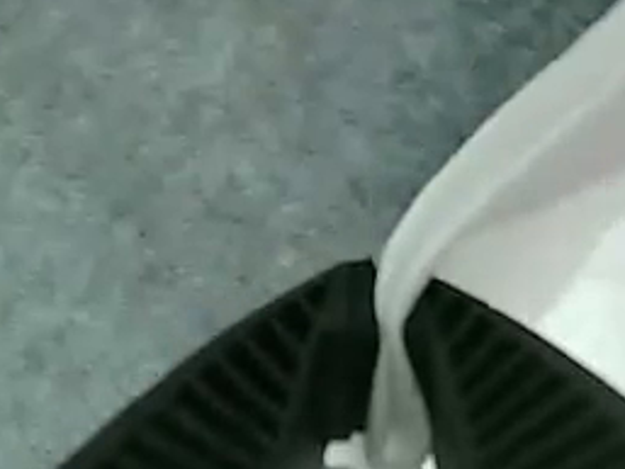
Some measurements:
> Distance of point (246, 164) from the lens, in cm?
The depth of point (246, 164) is 30.2 centimetres.
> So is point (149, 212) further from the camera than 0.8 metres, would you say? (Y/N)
N
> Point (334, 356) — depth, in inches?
Seen from the camera, point (334, 356) lies at a depth of 4.9 inches.
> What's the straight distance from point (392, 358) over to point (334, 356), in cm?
The estimated distance from point (334, 356) to point (392, 358) is 1.0 centimetres.
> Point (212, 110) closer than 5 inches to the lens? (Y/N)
N
